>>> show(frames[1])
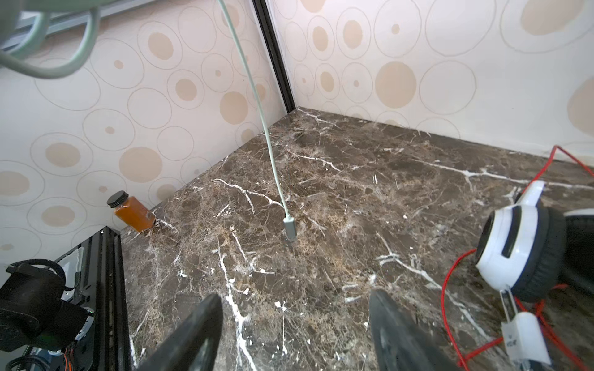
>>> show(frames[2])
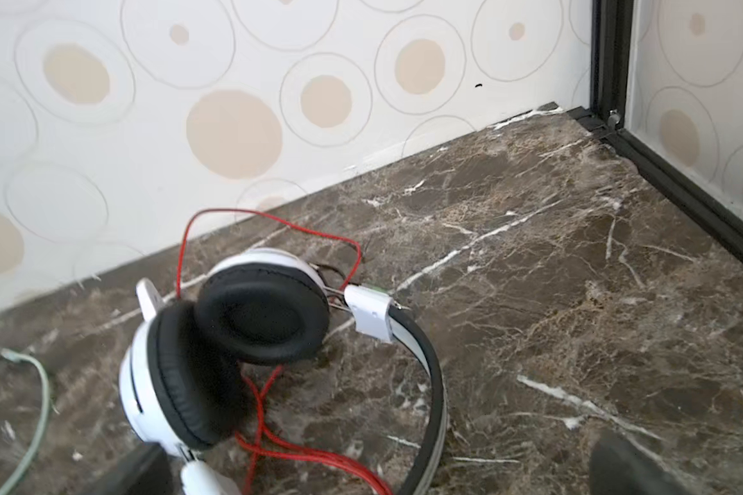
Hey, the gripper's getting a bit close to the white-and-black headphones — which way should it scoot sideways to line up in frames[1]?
right

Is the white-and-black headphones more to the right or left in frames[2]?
left

